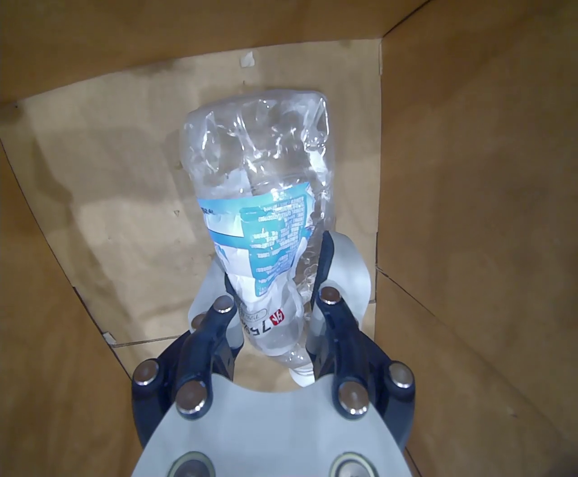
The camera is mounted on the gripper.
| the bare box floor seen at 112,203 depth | 12.9 centimeters |
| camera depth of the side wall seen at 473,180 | 8.3 centimeters |
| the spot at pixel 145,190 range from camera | 13.0 centimeters |
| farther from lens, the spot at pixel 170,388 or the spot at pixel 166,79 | the spot at pixel 166,79 |
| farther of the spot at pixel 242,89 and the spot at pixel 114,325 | the spot at pixel 114,325 |
